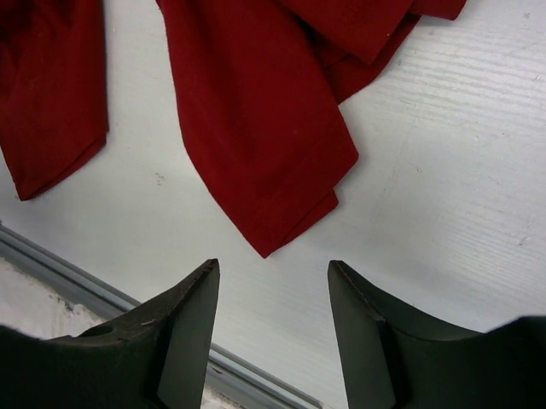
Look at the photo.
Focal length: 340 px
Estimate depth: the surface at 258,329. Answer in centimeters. 24.6
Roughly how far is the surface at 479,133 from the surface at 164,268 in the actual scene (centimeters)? 23.4
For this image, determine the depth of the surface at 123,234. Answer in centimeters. 27.8
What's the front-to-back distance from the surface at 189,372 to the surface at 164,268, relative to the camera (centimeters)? 17.4
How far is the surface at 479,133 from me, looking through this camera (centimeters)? 16.3
